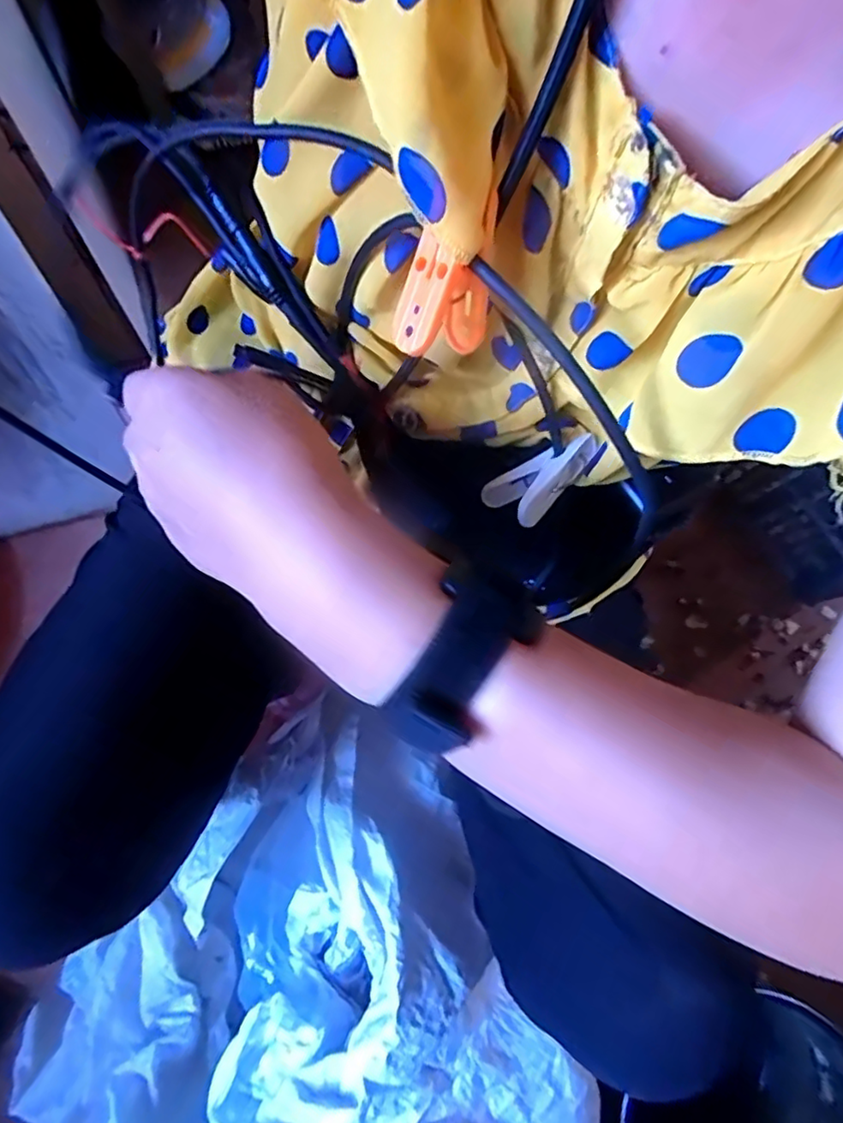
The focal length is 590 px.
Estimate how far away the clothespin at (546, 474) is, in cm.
27.8
